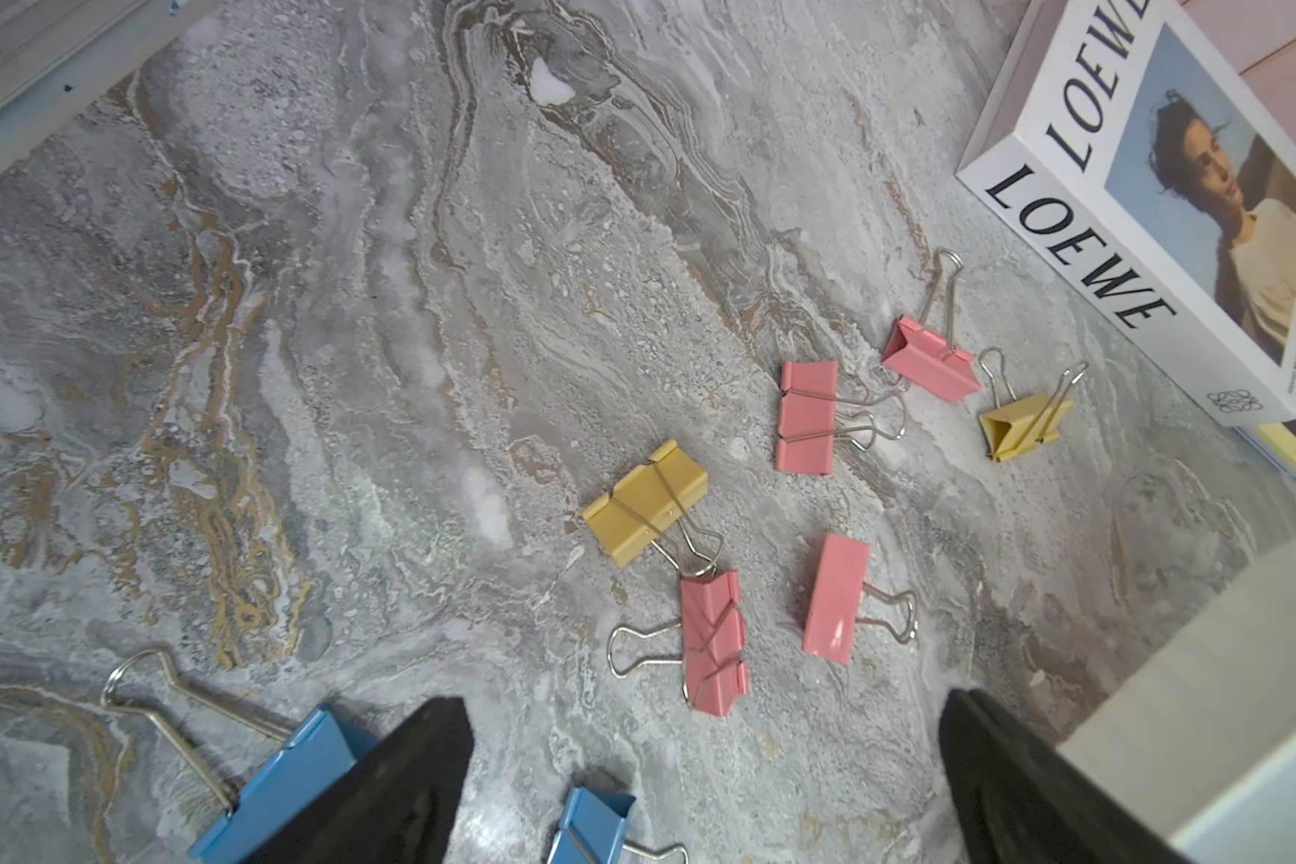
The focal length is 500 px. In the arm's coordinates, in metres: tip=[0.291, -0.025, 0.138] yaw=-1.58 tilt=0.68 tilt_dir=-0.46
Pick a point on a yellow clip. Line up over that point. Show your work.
Yellow clip: pixel (655, 495)
Spot straight below the gripper: (606, 594)
Gap right in the image ≈ 0.017 m
Gap up in the image ≈ 0.039 m
Image right, in the arm's axes = (cos(yaw), sin(yaw)) = (cos(-1.58), sin(-1.58)) = (-0.009, -1.000)
Image up, in the arm's axes = (-sin(yaw), cos(yaw)) = (1.000, -0.009)
Move = gap right × image right + gap up × image up = 0.017 × (-0.009, -1.000) + 0.039 × (1.000, -0.009) = (0.039, -0.017) m
Goal = tip + move = (0.291, -0.025) + (0.039, -0.017) = (0.330, -0.042) m
Length of the move = √(0.039² + (-0.017)²) = 0.043 m
Lined up already (within 0.02 m)? 0.043 ≥ 0.02, so no
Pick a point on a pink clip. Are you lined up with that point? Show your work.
Pink clip: pixel (714, 631)
Spot straight below the gripper: (606, 594)
Gap right in the image ≈ 0.040 m
Gap up in the image ≈ -0.012 m
Image right, in the arm's axes = (cos(yaw), sin(yaw)) = (cos(-1.58), sin(-1.58)) = (-0.009, -1.000)
Image up, in the arm's axes = (-sin(yaw), cos(yaw)) = (1.000, -0.009)
Move = gap right × image right + gap up × image up = 0.040 × (-0.009, -1.000) + (-0.012) × (1.000, -0.009) = (-0.012, -0.040) m
Goal = tip + move = (0.291, -0.025) + (-0.012, -0.040) = (0.279, -0.065) m
Length of the move = √((-0.012)² + (-0.040)²) = 0.042 m
Lined up (within 0.02 m)? 0.042 ≥ 0.02, so no
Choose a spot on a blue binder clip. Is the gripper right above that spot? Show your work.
Blue binder clip: pixel (321, 750)
Spot straight below the gripper: (606, 594)
Gap right in the image ≈ -0.096 m
Gap up in the image ≈ -0.040 m
Image right, in the arm's axes = (cos(yaw), sin(yaw)) = (cos(-1.58), sin(-1.58)) = (-0.009, -1.000)
Image up, in the arm's axes = (-sin(yaw), cos(yaw)) = (1.000, -0.009)
Move = gap right × image right + gap up × image up = -0.096 × (-0.009, -1.000) + (-0.040) × (1.000, -0.009) = (-0.039, 0.096) m
Goal = tip + move = (0.291, -0.025) + (-0.039, 0.096) = (0.252, 0.071) m
Length of the move = √((-0.039)² + 0.096²) = 0.104 m
Lined up (within 0.02 m)? 0.104 ≥ 0.02, so no
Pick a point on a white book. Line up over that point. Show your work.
White book: pixel (1133, 161)
Spot straight below the gripper: (606, 594)
Gap right in the image ≈ 0.290 m
Gap up in the image ≈ 0.218 m
Image right, in the arm's axes = (cos(yaw), sin(yaw)) = (cos(-1.58), sin(-1.58)) = (-0.009, -1.000)
Image up, in the arm's axes = (-sin(yaw), cos(yaw)) = (1.000, -0.009)
Move = gap right × image right + gap up × image up = 0.290 × (-0.009, -1.000) + 0.218 × (1.000, -0.009) = (0.215, -0.292) m
Goal = tip + move = (0.291, -0.025) + (0.215, -0.292) = (0.506, -0.317) m
Length of the move = √(0.215² + (-0.292)²) = 0.363 m
Lined up already (within 0.02 m)? 0.363 ≥ 0.02, so no
